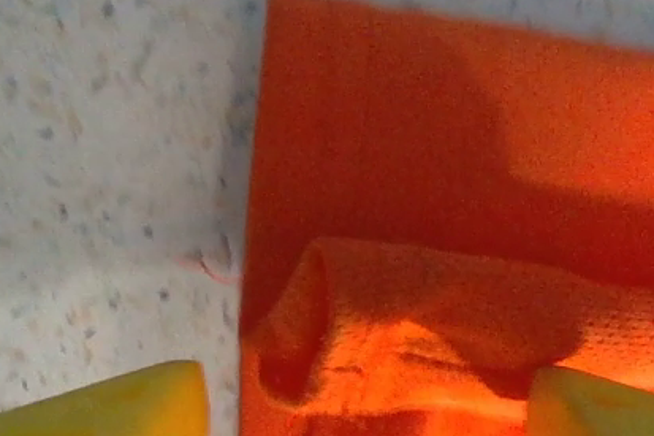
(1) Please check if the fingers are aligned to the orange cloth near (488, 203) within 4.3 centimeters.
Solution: Yes
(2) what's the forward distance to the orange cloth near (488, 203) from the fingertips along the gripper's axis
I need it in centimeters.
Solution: 3.4 centimeters
